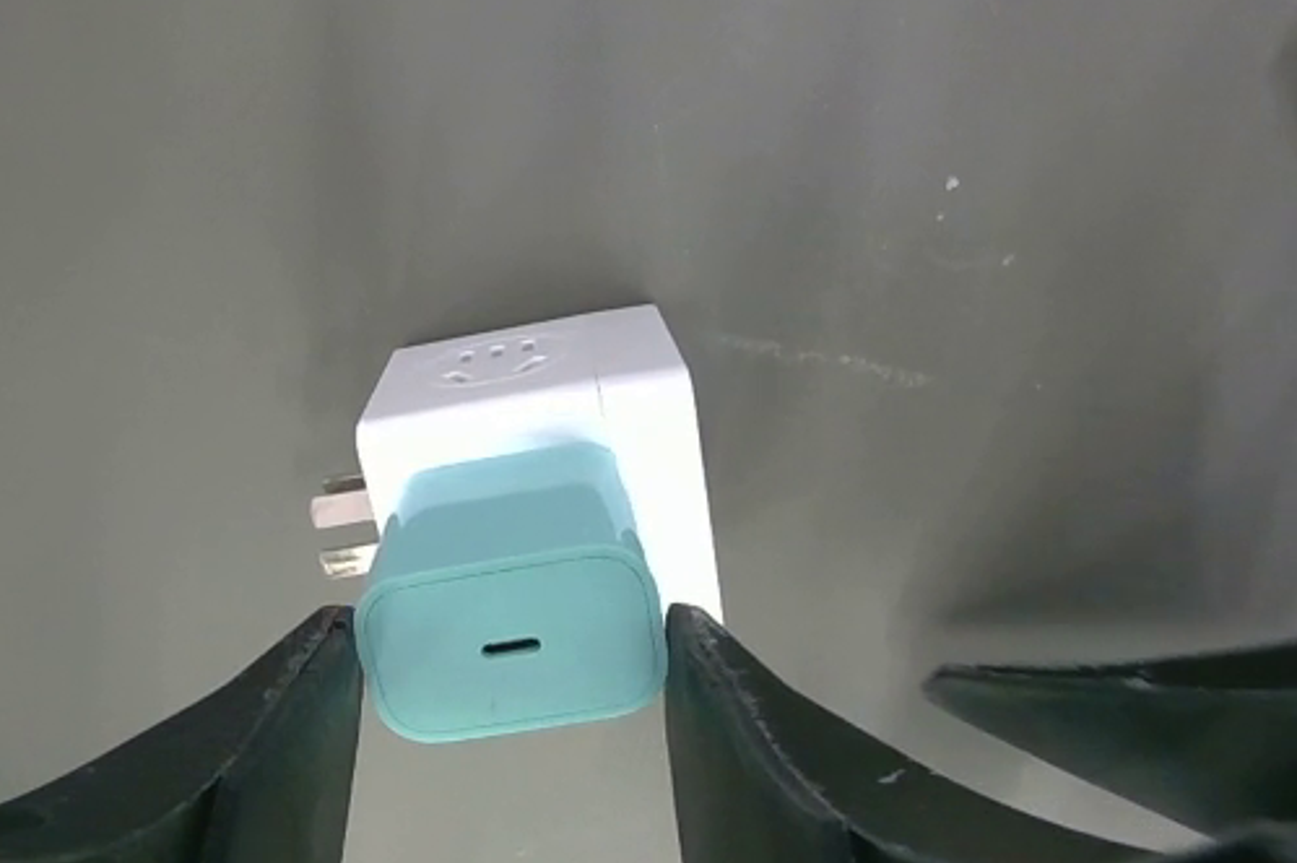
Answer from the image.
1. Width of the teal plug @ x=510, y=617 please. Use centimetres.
4.0
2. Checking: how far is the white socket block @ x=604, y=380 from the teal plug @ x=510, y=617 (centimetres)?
5.3
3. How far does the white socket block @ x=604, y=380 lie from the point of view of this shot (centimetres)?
17.3
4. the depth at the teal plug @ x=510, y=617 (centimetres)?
13.8
